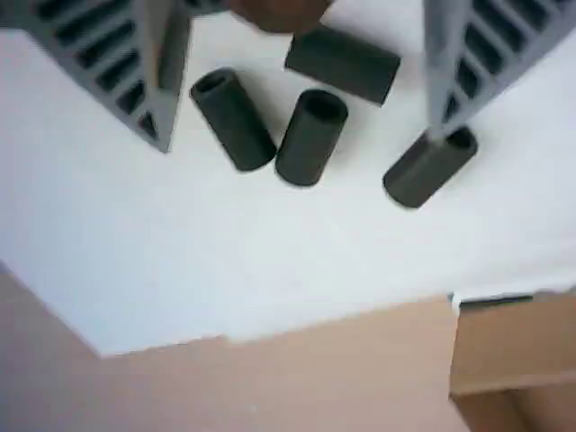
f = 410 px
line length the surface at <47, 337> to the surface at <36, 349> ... 0.01 meters
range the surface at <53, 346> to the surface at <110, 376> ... 0.04 meters
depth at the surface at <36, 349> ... 0.23 meters
